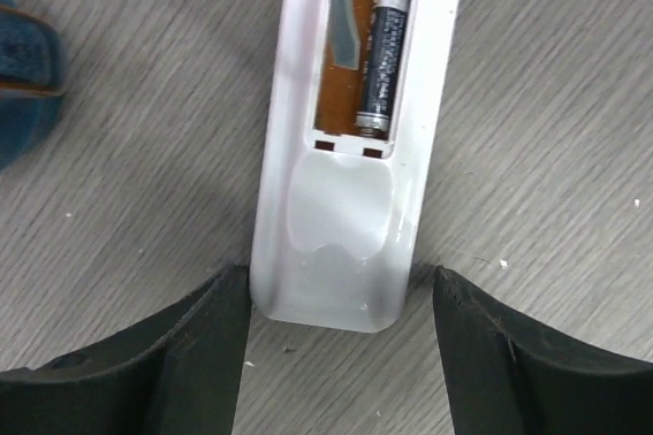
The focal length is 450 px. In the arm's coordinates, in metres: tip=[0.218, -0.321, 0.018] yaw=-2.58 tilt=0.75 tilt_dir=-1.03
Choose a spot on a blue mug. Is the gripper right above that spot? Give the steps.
Blue mug: at (23, 50)
Where the gripper would land: (343, 277)
Offset right in the picture ≈ -0.059 m
Offset up in the picture ≈ 0.057 m
Picture right, in the arm's axes = (cos(yaw), sin(yaw)) = (cos(-2.58), sin(-2.58)) = (-0.846, -0.533)
Picture up, in the arm's axes = (-sin(yaw), cos(yaw)) = (0.533, -0.846)
Move = offset right × picture right + offset up × picture up = -0.059 × (-0.846, -0.533) + 0.057 × (0.533, -0.846) = (0.080, -0.017) m
Goal = tip + move = (0.218, -0.321) + (0.080, -0.017) = (0.298, -0.338) m
Distance to move = √(0.080² + (-0.017)²) = 0.082 m
Lined up (within 0.02 m)? 0.082 ≥ 0.02, so no
